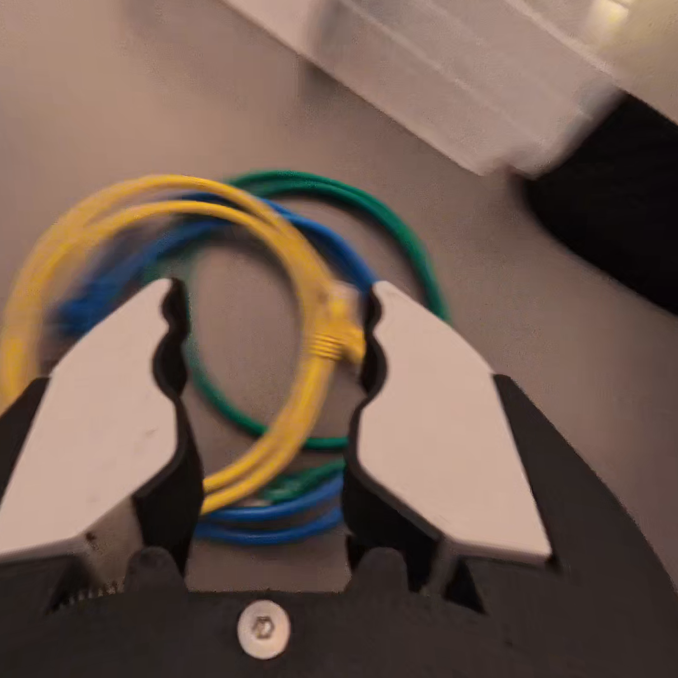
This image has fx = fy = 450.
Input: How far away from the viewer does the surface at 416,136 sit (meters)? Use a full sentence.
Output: The surface at 416,136 has a depth from the camera of 0.291 m.
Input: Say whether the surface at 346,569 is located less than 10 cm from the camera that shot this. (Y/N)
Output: N
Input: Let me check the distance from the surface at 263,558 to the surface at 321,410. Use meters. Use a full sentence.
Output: In the real scene, the surface at 263,558 and the surface at 321,410 are separated by 0.075 m, point to point.
